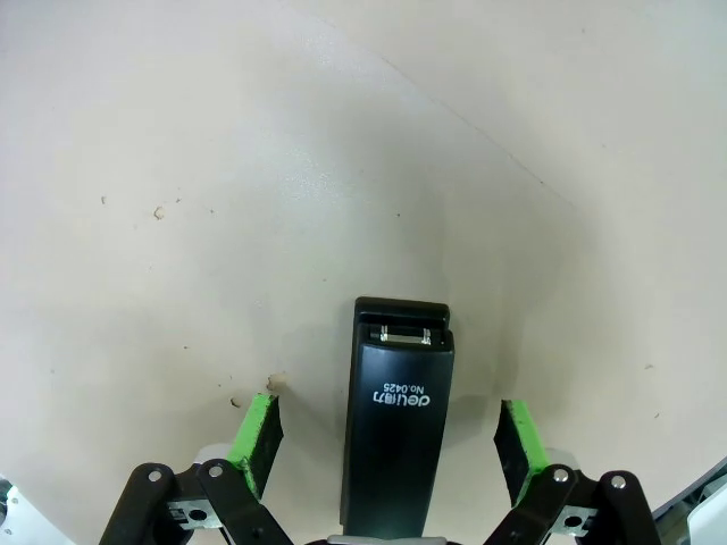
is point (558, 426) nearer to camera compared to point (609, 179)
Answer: nope
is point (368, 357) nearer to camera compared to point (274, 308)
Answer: yep
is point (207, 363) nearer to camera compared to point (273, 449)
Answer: nope
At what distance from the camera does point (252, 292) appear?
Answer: The distance from the camera to point (252, 292) is 14.5 cm.
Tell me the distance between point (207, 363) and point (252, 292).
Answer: The straight-line distance between point (207, 363) and point (252, 292) is 4.1 cm.
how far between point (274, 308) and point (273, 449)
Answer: A straight line from point (274, 308) to point (273, 449) would be 4.9 cm long.
